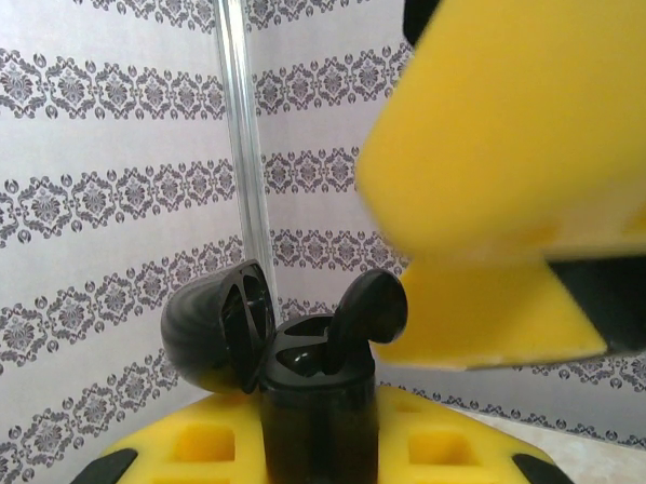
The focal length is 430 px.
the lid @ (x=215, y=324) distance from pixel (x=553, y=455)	569 millimeters
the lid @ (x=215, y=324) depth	67 millimeters
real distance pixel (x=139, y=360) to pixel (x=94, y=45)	421 millimeters
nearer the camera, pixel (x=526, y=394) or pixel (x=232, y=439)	pixel (x=232, y=439)
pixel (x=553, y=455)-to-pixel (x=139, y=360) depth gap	107 millimeters
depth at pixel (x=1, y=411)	453 millimeters
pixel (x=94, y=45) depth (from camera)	531 millimeters
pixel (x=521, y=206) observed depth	37 millimeters
